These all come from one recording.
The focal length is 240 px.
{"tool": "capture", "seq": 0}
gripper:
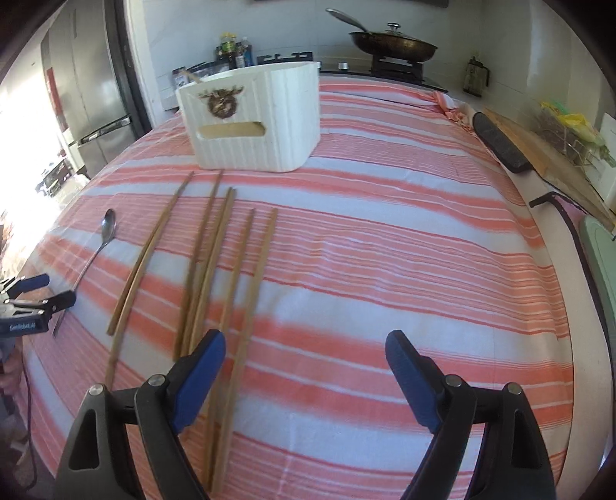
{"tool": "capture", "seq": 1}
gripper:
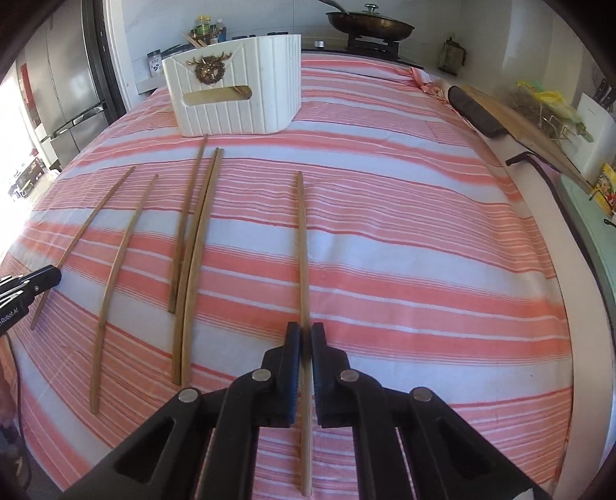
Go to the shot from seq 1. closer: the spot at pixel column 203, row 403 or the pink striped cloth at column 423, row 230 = The spot at pixel column 203, row 403
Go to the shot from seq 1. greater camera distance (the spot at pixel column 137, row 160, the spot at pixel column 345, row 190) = The spot at pixel column 137, row 160
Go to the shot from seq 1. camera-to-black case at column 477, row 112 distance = 26.5 cm
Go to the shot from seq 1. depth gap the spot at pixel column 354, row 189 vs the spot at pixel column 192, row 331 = 6.7 cm
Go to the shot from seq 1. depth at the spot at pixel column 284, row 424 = 6.1 cm
